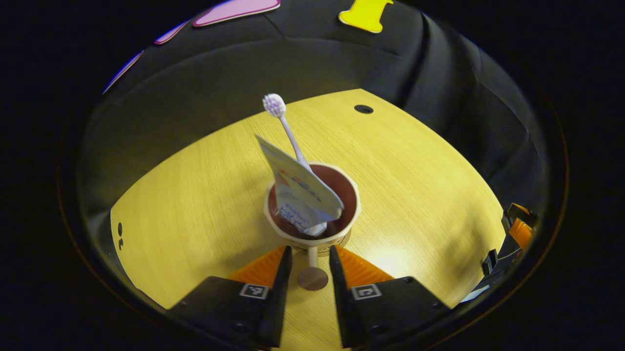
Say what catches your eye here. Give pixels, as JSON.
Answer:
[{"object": "coaster", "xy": [337, 242]}, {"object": "toothbrush", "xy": [285, 127]}, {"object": "toothpaste", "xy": [302, 190]}]

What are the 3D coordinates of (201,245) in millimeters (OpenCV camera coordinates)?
(-183, 128, 188)

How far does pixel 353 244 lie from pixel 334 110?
35.8 cm

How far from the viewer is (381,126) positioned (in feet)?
1.111

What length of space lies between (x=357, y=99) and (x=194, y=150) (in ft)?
1.629

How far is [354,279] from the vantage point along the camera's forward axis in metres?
0.079

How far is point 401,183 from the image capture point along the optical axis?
25.0 cm

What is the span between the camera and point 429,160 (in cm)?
27.6

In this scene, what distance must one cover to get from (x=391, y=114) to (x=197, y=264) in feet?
1.965

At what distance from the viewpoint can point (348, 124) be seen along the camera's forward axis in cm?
34.3

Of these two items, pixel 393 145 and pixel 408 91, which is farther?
pixel 408 91

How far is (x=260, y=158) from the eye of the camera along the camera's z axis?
0.290m

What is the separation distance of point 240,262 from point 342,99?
518 mm

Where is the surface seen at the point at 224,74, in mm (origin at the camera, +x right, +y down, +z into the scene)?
(-181, -245, 217)

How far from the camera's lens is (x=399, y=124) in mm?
349

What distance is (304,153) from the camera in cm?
29.4

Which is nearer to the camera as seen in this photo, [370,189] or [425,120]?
[370,189]

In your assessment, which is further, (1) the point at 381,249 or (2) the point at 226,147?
(2) the point at 226,147
